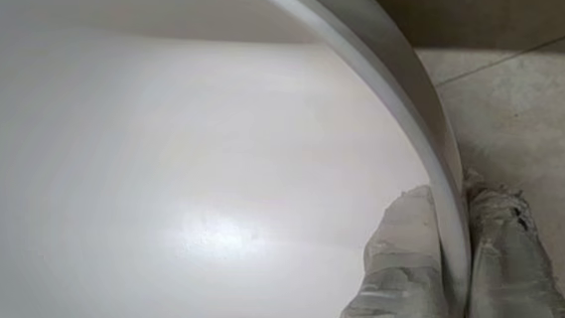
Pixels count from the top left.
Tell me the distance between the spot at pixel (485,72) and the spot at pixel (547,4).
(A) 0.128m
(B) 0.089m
(B) 0.089m

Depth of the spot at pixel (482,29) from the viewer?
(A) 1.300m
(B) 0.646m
(B) 0.646m

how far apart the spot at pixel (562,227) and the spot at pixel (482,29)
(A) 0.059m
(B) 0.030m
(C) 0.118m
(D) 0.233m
(D) 0.233m

